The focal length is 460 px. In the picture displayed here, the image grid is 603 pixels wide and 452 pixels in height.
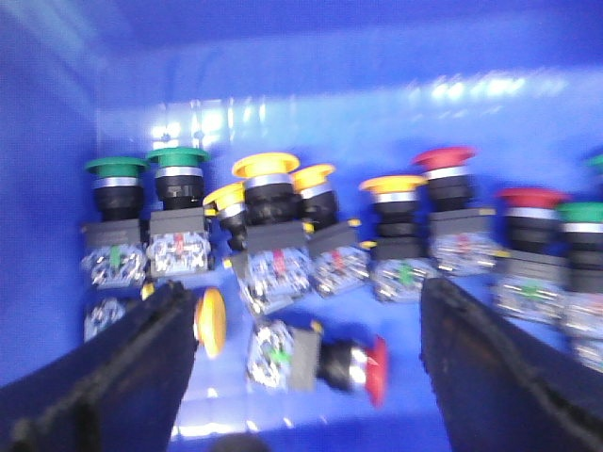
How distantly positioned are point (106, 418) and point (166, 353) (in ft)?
0.09

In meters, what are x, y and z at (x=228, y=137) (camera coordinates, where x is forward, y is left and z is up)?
(0.312, 0.050, 0.046)

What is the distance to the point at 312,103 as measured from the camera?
1.039 ft

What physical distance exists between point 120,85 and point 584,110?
0.31 m

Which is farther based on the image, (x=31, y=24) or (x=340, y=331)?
(x=340, y=331)

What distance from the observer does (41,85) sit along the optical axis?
253 mm

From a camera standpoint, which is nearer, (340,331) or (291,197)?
(291,197)

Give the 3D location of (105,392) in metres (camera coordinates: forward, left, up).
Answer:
(0.070, 0.029, -0.028)

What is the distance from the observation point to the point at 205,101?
317 millimetres

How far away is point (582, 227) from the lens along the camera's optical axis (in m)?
0.27

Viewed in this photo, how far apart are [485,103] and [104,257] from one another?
10.26 inches

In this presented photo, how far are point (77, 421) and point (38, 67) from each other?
24.2 cm

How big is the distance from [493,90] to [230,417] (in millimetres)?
270

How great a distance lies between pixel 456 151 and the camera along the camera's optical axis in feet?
0.91

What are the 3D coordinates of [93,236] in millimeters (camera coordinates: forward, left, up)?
(269, 120, -17)

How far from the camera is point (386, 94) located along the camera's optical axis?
0.32 metres

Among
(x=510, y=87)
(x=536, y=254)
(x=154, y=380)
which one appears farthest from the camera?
(x=510, y=87)

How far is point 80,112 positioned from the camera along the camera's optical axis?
291 millimetres

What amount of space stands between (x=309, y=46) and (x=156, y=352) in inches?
10.74

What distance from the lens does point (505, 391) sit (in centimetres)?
7.4

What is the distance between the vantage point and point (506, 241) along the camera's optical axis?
0.923 ft

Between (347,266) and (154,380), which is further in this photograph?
(347,266)

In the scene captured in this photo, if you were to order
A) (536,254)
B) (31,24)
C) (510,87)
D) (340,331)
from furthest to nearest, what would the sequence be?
(510,87) → (340,331) → (536,254) → (31,24)
